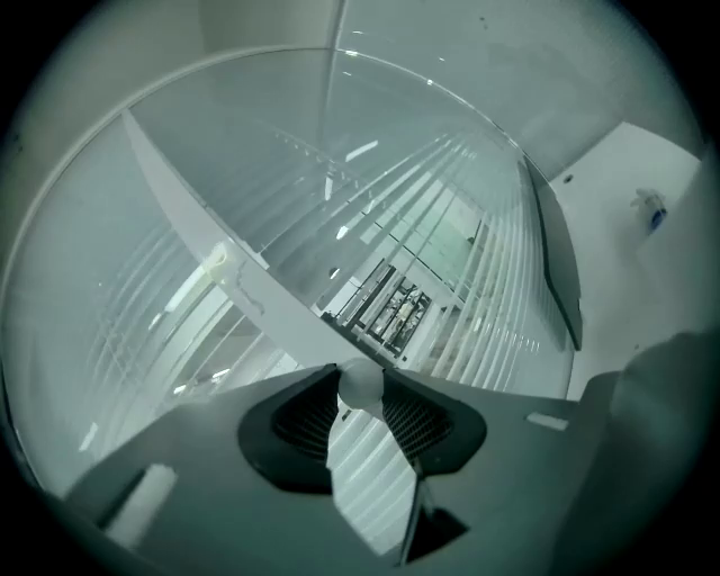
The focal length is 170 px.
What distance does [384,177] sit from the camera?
0.676 ft

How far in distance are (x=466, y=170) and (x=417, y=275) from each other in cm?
29.8

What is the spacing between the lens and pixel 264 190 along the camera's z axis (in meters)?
0.156

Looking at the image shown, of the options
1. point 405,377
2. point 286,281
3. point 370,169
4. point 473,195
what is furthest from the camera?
point 473,195

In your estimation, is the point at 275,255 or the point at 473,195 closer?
the point at 275,255

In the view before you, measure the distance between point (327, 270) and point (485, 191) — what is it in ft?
1.153

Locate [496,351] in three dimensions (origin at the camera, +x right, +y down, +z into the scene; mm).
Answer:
(165, 81, 165)

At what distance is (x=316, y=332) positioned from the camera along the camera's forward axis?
10.5 cm

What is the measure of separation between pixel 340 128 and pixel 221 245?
26.8cm

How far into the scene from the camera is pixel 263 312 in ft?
0.332

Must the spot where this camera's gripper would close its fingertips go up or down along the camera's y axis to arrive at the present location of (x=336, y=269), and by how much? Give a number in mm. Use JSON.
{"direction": "up", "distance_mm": 67}

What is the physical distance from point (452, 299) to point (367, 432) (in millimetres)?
150

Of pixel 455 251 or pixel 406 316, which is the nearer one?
pixel 406 316

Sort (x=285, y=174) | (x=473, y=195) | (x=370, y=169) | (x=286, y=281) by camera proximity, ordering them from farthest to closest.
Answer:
(x=473, y=195), (x=370, y=169), (x=285, y=174), (x=286, y=281)

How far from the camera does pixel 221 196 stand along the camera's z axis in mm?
140

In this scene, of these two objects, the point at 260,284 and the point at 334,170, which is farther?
the point at 334,170

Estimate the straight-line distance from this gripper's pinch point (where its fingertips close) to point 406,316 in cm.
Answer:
6.0

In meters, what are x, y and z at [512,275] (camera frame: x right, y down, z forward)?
(0.238, -0.015, 0.213)

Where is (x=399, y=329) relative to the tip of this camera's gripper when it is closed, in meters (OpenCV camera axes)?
(0.028, -0.014, 0.036)

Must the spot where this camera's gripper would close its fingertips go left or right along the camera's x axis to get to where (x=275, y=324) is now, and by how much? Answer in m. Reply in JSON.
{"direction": "left", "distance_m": 0.062}

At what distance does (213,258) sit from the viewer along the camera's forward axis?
0.102 m

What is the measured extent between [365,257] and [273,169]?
6.10 inches

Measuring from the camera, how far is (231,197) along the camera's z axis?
14.3cm

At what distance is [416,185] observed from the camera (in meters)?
0.216

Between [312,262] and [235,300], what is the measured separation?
70 mm

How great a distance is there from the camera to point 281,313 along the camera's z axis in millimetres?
103

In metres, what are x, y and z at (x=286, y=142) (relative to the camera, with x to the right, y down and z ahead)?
(-0.103, -0.200, 0.187)
